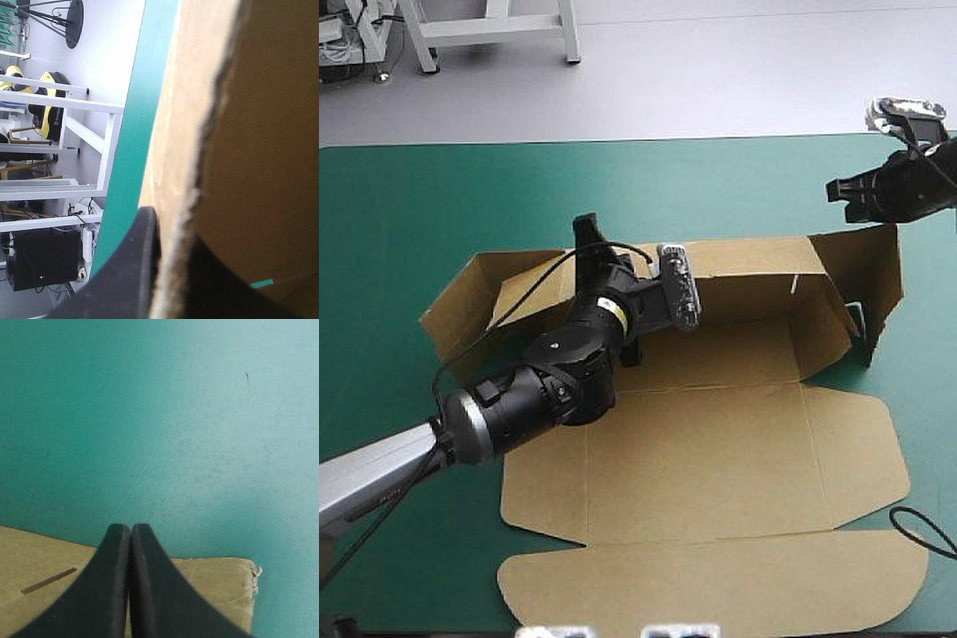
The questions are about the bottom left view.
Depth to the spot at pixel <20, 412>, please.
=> roughly 32.9 centimetres
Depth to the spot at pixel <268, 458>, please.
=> roughly 27.9 centimetres
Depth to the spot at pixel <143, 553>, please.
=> roughly 9.9 centimetres
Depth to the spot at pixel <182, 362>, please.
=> roughly 29.8 centimetres
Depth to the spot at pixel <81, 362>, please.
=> roughly 31.9 centimetres
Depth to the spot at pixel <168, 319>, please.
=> roughly 30.4 centimetres
